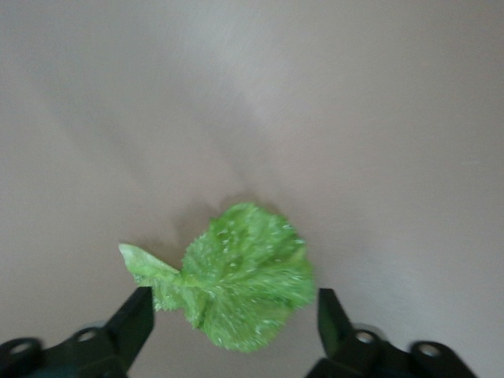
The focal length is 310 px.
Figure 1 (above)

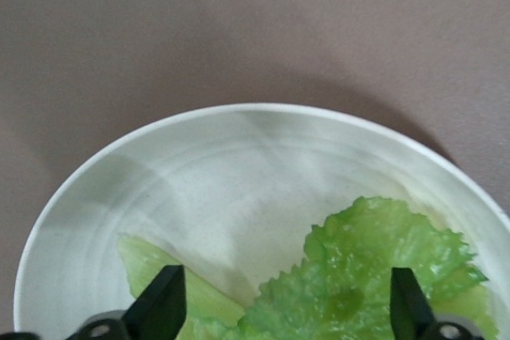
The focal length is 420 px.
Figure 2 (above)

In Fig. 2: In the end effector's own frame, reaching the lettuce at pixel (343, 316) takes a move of 2 cm right, 1 cm down and 0 cm forward.
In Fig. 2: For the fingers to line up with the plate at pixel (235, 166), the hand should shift 2 cm left.
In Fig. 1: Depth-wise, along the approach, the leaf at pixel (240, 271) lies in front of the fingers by 9 cm.
